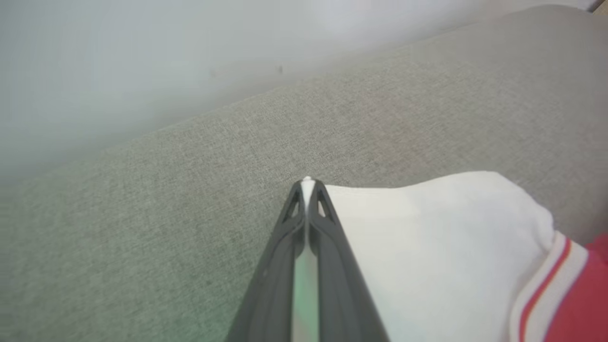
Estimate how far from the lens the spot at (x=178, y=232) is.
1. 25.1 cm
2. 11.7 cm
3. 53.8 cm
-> 2
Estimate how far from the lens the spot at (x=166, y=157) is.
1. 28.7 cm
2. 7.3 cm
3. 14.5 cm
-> 3
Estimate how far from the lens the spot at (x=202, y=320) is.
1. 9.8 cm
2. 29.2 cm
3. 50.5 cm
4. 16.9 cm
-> 1
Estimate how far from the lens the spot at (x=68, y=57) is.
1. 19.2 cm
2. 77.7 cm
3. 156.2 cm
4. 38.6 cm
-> 1
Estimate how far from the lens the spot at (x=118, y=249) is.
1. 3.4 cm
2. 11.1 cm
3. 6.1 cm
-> 2
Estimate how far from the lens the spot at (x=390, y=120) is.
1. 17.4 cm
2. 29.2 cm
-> 1
